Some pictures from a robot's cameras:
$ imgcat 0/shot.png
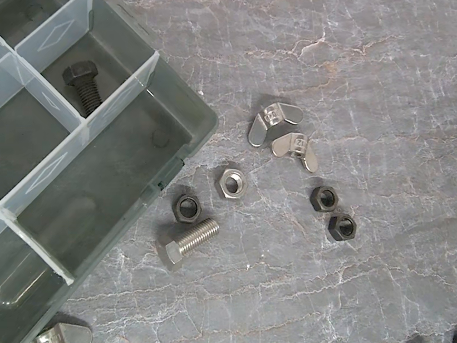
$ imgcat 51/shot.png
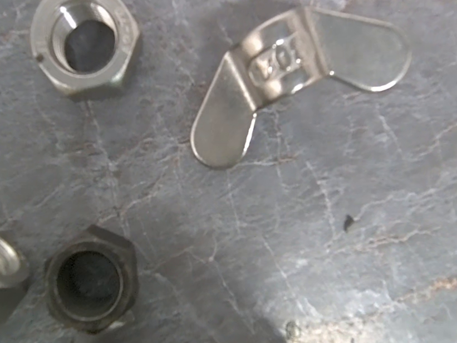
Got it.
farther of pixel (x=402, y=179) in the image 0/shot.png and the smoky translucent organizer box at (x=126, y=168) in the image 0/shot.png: pixel (x=402, y=179) in the image 0/shot.png
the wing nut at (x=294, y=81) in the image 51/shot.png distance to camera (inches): 3
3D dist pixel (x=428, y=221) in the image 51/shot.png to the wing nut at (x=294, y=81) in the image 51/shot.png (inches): 2
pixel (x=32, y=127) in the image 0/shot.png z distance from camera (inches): 11
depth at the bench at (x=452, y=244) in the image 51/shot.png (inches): 4
